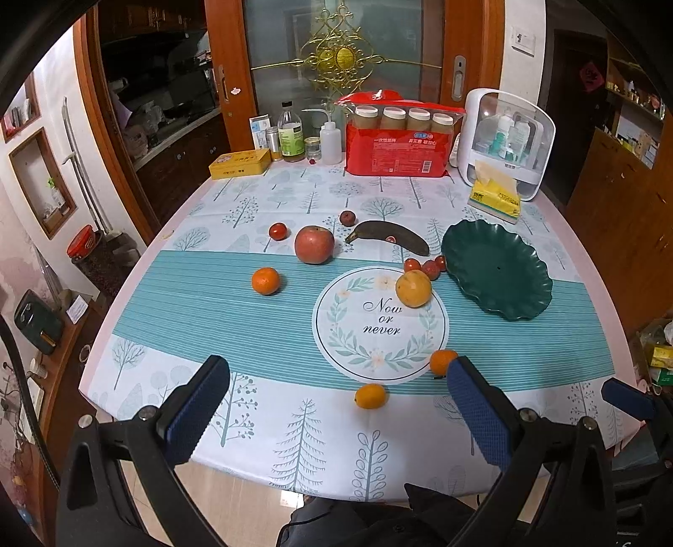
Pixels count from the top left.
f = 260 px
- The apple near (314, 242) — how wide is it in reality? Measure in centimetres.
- about 6.5 cm
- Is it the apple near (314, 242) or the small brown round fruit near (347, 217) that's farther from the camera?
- the small brown round fruit
